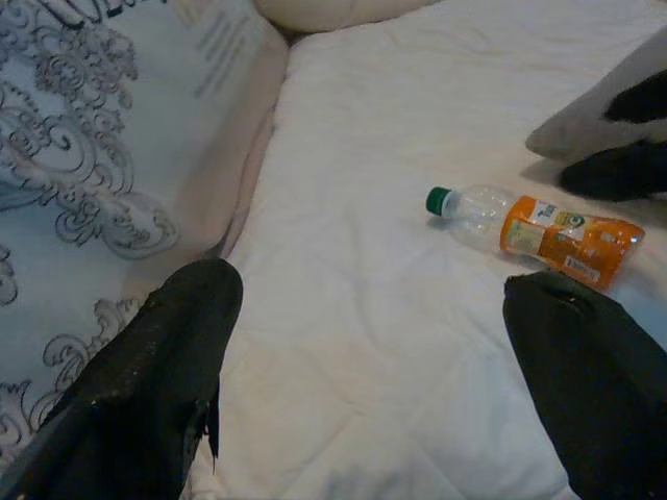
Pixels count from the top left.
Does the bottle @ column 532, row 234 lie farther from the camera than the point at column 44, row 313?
Yes
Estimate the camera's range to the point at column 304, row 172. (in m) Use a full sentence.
The camera is separated from the point at column 304, row 172 by 0.606 meters.
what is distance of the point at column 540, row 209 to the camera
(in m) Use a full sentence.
The camera is separated from the point at column 540, row 209 by 0.369 meters.
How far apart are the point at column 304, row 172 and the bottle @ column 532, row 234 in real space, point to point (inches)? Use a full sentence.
The segment joining the point at column 304, row 172 and the bottle @ column 532, row 234 has a length of 13.1 inches.
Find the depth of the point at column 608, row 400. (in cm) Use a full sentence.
The distance between the lens and the point at column 608, row 400 is 6.7 centimeters.
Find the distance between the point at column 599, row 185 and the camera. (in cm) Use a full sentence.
Measured from the camera, the point at column 599, row 185 is 41.7 centimeters away.
